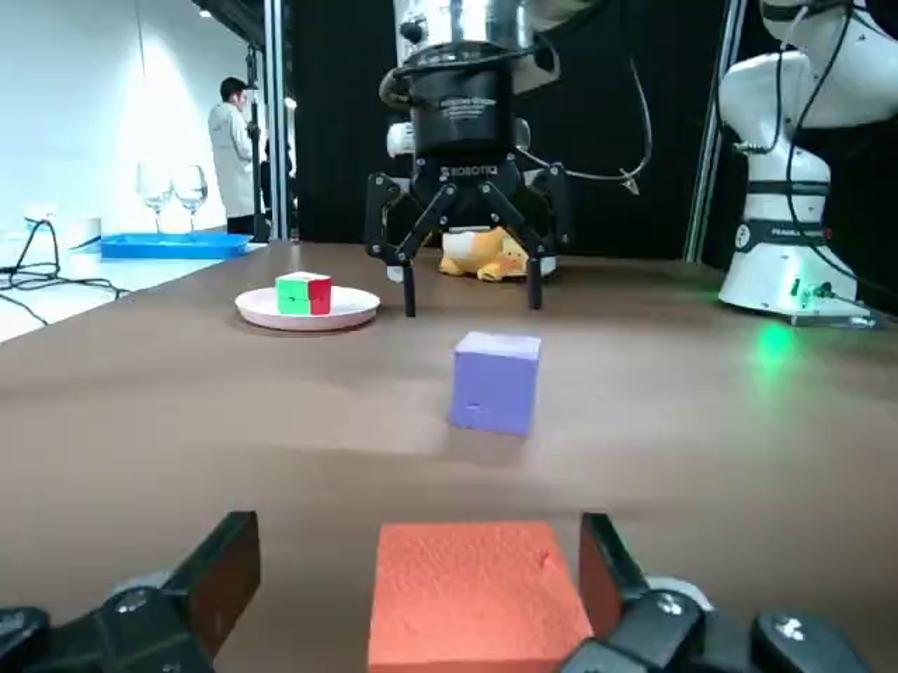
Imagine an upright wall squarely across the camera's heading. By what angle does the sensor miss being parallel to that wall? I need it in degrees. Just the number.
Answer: 16
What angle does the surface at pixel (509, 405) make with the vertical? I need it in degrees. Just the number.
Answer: 2
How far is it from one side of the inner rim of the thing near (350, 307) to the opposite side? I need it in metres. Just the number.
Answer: 0.158
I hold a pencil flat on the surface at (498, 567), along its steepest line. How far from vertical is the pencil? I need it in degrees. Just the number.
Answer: 89
